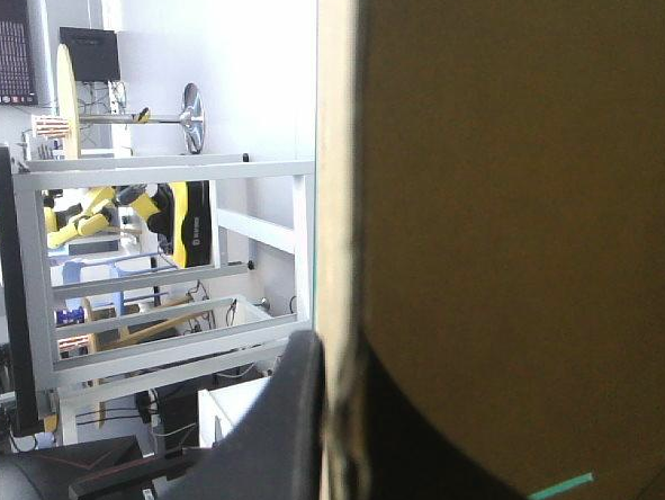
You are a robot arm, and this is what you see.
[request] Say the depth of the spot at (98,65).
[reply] 446.3 cm
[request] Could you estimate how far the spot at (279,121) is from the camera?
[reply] 232.4 cm
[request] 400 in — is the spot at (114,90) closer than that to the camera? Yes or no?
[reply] yes
